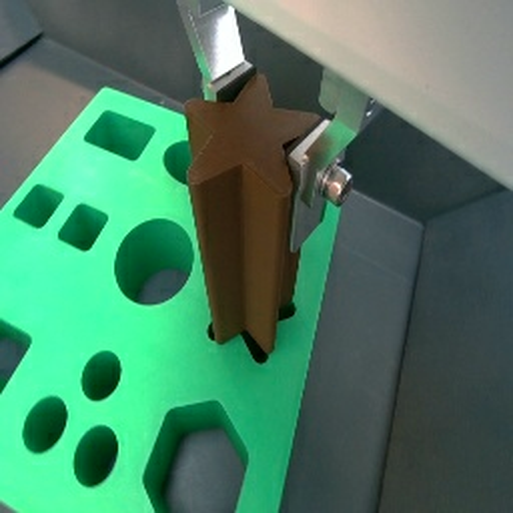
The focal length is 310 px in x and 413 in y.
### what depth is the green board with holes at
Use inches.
about 7.5 inches

